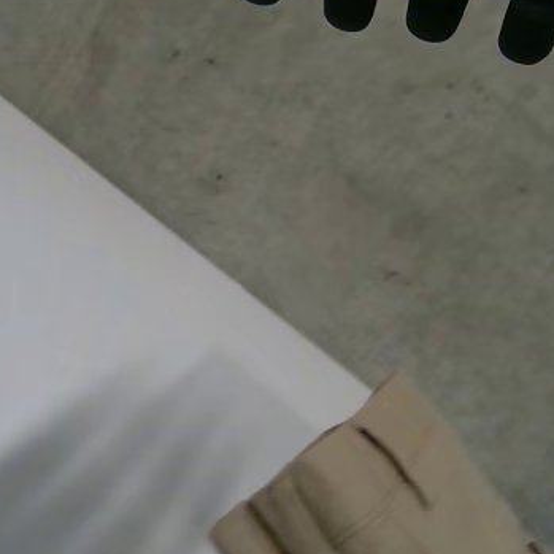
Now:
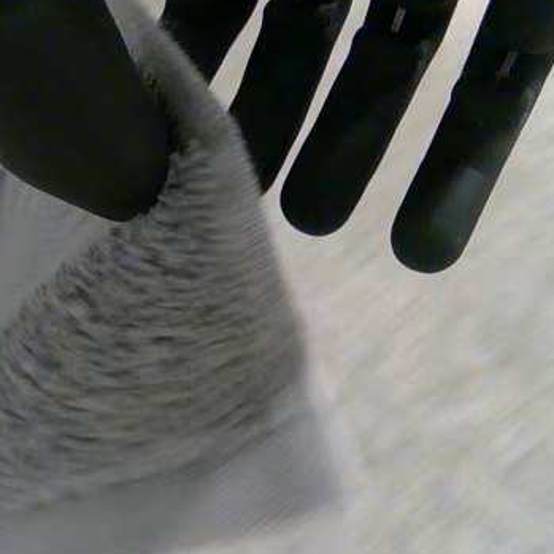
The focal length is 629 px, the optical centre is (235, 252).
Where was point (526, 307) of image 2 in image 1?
out of view
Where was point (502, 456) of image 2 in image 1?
out of view
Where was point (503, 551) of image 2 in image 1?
out of view
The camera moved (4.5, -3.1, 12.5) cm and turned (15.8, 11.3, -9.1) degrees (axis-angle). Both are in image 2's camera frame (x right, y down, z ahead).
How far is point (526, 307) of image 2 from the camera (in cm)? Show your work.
Match in image 1: out of view, so can't triangulate
Depth by eye ~ 50.9 cm
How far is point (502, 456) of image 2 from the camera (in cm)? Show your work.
Match in image 1: out of view, so can't triangulate
Depth by eye ~ 49.4 cm
